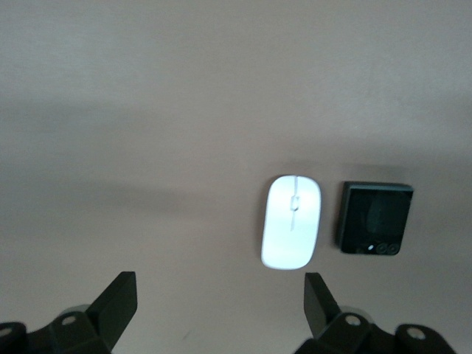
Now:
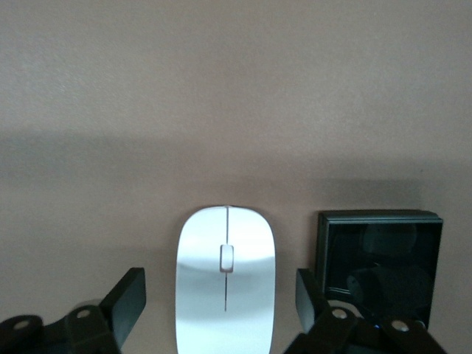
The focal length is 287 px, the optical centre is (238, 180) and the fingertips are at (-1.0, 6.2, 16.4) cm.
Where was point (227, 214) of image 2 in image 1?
[295, 179]
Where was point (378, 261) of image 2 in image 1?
[375, 212]
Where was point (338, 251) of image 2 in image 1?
[353, 205]
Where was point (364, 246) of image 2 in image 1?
[368, 203]
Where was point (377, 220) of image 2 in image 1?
[377, 188]
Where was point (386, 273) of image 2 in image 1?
[378, 219]
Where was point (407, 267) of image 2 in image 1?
[390, 215]
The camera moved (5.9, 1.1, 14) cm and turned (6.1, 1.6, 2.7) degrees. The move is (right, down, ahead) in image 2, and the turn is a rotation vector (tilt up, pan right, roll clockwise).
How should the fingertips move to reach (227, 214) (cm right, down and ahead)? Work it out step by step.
In image 1: (295, 179)
Lens distortion: small
Corrected for the turn = (295, 179) rotated by (-6.1, -1.6, -2.7) degrees = (288, 207)
Disparity in x = 288 - 227 = 61 px
Pixels from centre = 288 - 238 = 50 px
Depth = (focal length * move right - pixels from centre * move ahead) / disparity = (287 * 5.9 - 50 * 14) / 61 = (1693.3 - 700) / 61 = 993.3 / 61 = 16.3 cm
Right of the camera = (x - centre x) * depth / focal length = (227 - 238) * 16.3 / 287 = -0.6 cm
Down from the camera = (y - centre y) * depth / focal length = (214 - 180) * 16.3 / 287 = 1.9 cm
Offset = (right, down, depth) - fingertips = (-0.6, 1.9, 16.3) - (-1.0, 6.2, 16.4) = (0.4, -4.3, -0.1) cm
Would closing now pinch that exact spot? no
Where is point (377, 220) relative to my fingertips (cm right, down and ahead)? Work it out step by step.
In image 1: (377, 188)
Lens distortion: small
Corrected for the turn = (377, 188) rotated by (-6.1, -1.6, -2.7) degrees = (369, 212)
Disparity in x = 369 - 377 = -8 px, too small to triangulate
Estimated depth: about 17.1 cm
Right of the camera = (x - centre x) * depth / focal length = (377 - 238) * 17.1 / 287 = 8.3 cm
Down from the camera = (y - centre y) * depth / focal length = (220 - 180) * 17.1 / 287 = 2.4 cm
Offset = (right, down, depth) - fingertips = (8.3, 2.4, 17.1) - (-1.0, 6.2, 16.4) = (9.3, -3.8, 0.7) cm
Would closing now pinch that exact spot? no
